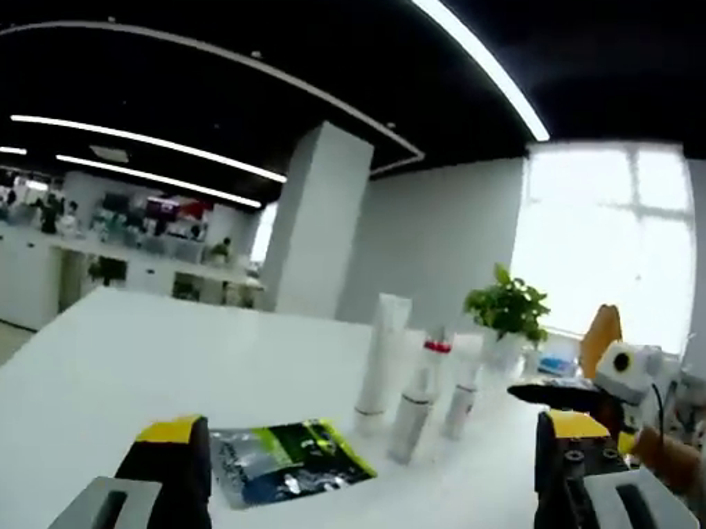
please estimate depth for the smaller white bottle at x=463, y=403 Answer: 13.9in
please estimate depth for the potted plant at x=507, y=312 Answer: 38.0in
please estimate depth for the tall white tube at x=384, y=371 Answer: 13.6in
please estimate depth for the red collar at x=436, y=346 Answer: 16.2in
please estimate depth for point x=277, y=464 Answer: 9.0in
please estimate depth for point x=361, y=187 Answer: 125.9in
